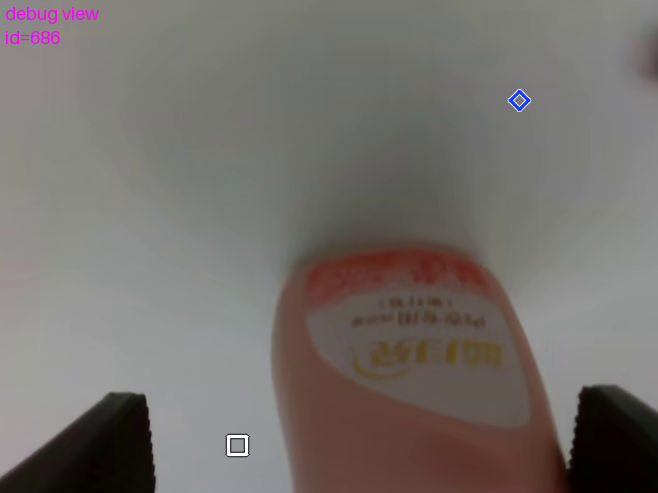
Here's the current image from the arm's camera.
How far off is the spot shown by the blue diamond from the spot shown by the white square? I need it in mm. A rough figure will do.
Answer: 110 mm
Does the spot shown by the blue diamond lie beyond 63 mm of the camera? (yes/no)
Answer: Yes
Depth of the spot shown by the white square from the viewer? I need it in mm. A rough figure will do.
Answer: 182 mm
